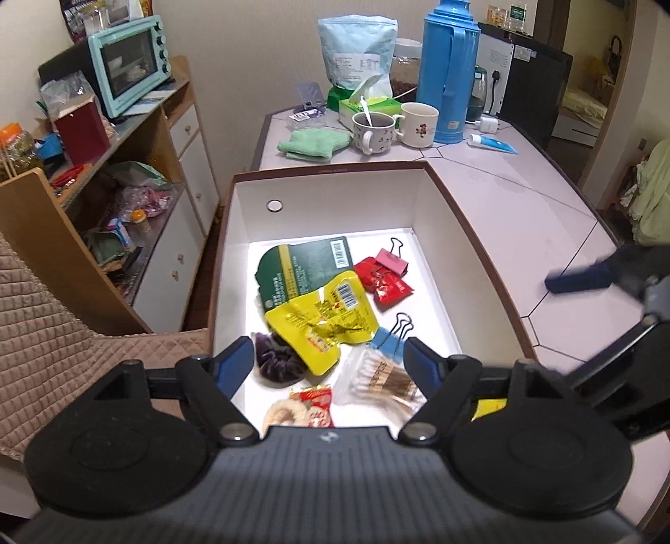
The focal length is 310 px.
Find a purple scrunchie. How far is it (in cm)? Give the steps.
Pixel: (277, 362)
Edge pixels: (260, 375), (289, 346)
Size in the image = √((289 − 260)² + (375 − 346)²) = 41 px
Actual size ≈ 4.0 cm
Distance from the camera = focal length × actual size ÷ size in the image = 310 × 4.0 ÷ 41 = 30.2 cm
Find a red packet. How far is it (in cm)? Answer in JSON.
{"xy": [383, 285], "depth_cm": 36.3}
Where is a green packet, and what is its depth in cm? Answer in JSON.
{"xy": [306, 268], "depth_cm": 34.4}
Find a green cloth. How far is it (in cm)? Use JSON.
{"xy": [314, 144], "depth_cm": 57.6}
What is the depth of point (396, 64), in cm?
65.6
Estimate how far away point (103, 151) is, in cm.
59.0
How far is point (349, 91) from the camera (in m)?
0.690
